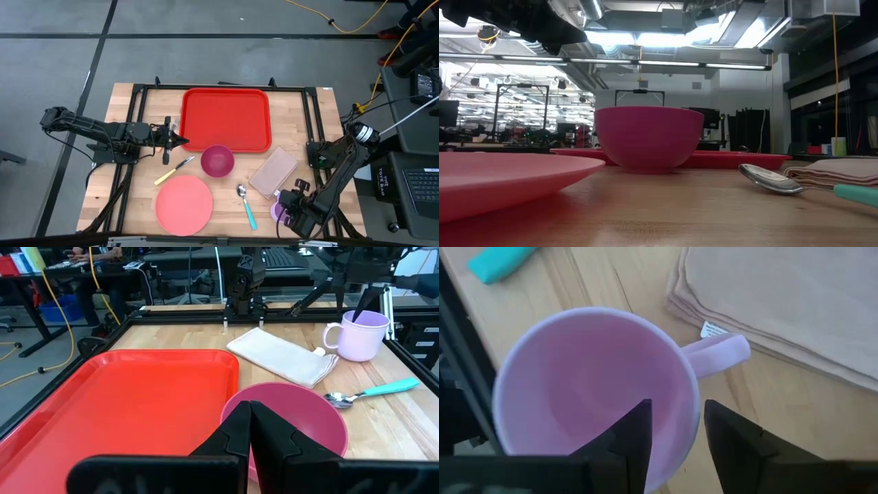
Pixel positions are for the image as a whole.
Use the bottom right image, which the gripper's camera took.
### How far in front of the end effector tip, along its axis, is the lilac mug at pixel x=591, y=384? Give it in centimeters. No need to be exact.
About 4 centimeters along the axis.

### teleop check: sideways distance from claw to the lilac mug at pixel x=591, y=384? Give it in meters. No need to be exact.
Should be 0.06 meters left.

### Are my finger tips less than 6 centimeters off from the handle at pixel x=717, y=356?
Yes

